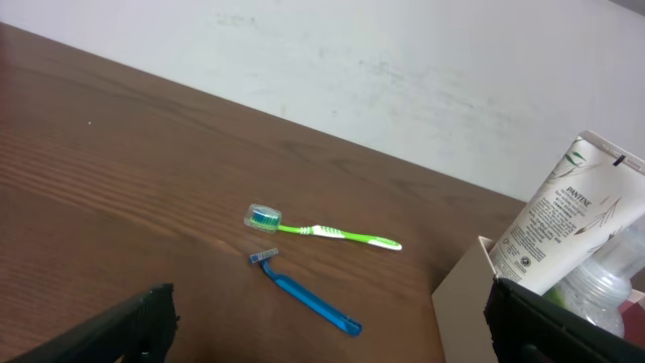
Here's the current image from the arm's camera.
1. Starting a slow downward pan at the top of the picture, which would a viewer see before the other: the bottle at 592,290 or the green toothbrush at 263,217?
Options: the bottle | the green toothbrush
the green toothbrush
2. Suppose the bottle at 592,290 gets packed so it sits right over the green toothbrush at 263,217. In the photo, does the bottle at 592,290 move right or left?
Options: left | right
left
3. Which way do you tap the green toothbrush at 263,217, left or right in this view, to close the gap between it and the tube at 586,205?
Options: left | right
right
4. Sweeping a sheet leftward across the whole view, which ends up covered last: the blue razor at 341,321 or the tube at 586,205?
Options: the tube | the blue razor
the blue razor
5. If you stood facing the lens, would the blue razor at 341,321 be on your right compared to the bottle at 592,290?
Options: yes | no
yes
